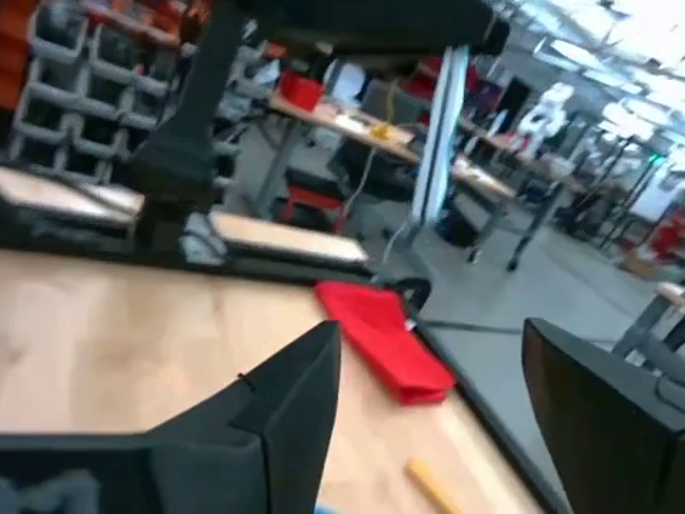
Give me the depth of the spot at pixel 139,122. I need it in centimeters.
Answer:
roughly 195.0 cm
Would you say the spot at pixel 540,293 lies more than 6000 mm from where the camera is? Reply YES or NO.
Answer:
NO
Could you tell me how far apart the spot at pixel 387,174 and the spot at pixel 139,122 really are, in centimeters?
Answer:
roughly 153.3 cm
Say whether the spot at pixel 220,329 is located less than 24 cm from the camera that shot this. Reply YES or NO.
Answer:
NO
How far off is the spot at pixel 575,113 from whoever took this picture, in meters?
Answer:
roughly 4.812 m
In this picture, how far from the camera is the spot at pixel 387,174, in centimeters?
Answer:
roughly 299.7 cm
